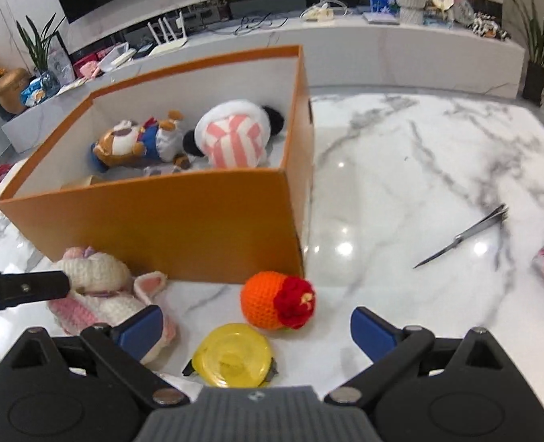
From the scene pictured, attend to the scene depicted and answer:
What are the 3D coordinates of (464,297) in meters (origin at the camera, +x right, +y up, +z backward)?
(0.158, -0.060, -0.201)

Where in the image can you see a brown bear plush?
(129, 147)

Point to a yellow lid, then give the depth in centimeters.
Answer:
[232, 356], 18.3 centimeters

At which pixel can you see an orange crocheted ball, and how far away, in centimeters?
(274, 300), 18.3 centimeters

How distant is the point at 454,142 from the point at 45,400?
0.426 meters

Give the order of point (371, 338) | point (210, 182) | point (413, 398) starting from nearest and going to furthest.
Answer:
point (413, 398) → point (371, 338) → point (210, 182)

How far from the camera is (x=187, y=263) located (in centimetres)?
21.9

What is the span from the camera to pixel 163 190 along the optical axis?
6.42 inches

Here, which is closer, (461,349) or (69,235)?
(461,349)

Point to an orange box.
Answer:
(166, 224)

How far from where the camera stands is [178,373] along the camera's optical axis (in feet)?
0.628

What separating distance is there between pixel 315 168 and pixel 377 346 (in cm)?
24.3

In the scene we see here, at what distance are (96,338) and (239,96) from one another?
299mm

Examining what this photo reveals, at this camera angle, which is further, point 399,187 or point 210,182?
point 399,187

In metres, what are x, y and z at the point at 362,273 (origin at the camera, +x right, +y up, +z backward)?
(0.073, -0.041, -0.231)

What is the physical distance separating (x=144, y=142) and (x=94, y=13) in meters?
1.459

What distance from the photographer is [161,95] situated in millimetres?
298

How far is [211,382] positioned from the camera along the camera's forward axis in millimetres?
172

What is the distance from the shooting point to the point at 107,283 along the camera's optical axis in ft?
0.642

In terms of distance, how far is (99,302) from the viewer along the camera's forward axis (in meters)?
0.185

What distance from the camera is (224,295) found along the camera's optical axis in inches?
9.09
